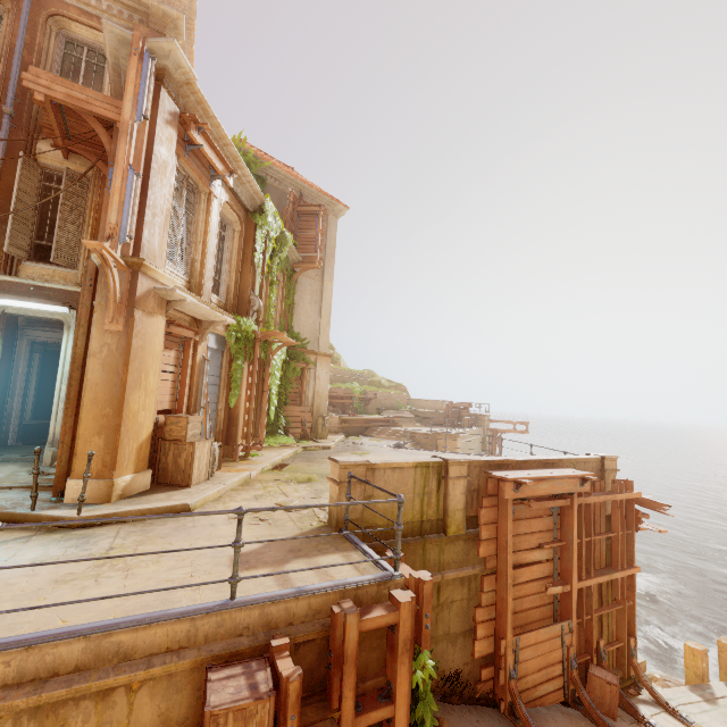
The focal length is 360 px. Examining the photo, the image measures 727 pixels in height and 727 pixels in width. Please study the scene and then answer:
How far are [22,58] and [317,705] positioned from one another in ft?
49.4

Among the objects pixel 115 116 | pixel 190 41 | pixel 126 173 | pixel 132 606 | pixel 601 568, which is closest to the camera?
pixel 132 606

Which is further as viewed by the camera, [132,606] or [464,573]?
[464,573]

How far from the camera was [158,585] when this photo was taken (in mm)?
4191

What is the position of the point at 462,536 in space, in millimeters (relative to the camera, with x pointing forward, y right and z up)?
(7391, 2021, -3522)

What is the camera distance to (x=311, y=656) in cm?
404

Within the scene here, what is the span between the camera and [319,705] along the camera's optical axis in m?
3.89

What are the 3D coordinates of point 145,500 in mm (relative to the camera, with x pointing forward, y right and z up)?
(6828, -4086, -2571)

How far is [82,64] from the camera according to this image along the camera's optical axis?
10.2 metres

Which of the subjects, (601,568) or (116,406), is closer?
(116,406)

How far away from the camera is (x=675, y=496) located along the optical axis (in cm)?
4744

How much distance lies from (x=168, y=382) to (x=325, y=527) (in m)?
5.44

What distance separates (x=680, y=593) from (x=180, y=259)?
1178 inches

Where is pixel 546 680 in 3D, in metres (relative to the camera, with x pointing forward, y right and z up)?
(7.64, 3.86, -6.67)

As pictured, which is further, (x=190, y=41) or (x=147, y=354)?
(x=190, y=41)

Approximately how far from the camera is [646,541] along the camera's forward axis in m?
29.7

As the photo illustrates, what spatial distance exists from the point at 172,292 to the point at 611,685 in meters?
12.3

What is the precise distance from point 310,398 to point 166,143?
42.1ft

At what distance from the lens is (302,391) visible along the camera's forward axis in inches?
727

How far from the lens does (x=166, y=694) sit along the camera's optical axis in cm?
342

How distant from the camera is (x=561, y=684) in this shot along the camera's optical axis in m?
7.79

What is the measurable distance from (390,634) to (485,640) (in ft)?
14.2

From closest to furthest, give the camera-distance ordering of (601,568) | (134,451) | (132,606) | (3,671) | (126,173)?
1. (3,671)
2. (132,606)
3. (126,173)
4. (134,451)
5. (601,568)
